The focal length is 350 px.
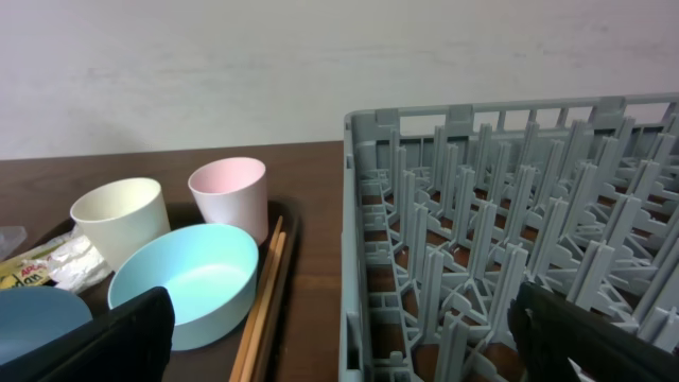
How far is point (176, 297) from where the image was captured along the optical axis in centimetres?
31.5

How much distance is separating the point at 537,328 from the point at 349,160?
257 millimetres

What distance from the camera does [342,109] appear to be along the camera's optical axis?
0.598m

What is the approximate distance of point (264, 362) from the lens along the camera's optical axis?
0.253 metres

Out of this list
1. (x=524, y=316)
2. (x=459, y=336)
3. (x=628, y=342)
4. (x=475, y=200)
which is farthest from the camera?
(x=475, y=200)

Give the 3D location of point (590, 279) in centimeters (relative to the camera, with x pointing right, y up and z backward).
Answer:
(16.9, -6.0, -22.6)

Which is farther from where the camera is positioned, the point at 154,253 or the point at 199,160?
the point at 199,160

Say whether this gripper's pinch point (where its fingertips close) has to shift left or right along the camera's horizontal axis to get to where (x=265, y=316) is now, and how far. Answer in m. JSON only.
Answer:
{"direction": "left", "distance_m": 0.058}

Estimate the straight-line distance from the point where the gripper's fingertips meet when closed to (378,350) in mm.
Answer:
186

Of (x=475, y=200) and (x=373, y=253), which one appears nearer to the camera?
(x=373, y=253)

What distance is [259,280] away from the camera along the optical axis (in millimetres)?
321

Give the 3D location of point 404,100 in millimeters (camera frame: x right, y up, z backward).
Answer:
(116, 152, -586)

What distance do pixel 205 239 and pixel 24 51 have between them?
532 mm

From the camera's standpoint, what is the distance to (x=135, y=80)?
1.915 feet

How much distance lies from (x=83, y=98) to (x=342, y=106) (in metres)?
0.457

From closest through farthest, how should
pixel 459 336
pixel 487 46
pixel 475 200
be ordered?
pixel 459 336, pixel 475 200, pixel 487 46

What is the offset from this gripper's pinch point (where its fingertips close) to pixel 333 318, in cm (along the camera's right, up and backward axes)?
(-0.2, -7.4, -19.6)

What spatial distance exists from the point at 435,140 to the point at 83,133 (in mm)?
631

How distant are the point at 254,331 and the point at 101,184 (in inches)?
17.01

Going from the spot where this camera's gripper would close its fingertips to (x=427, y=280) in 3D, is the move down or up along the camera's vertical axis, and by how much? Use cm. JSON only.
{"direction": "down", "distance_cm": 2.6}

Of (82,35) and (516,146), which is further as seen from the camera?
(82,35)

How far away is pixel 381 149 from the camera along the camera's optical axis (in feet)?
1.565

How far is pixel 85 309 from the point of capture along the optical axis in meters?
0.257

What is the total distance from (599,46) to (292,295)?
1.958 feet

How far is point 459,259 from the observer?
0.339 metres

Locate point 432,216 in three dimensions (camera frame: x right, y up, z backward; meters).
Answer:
(0.107, -0.030, -0.384)

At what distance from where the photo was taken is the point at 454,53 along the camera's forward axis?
0.546m
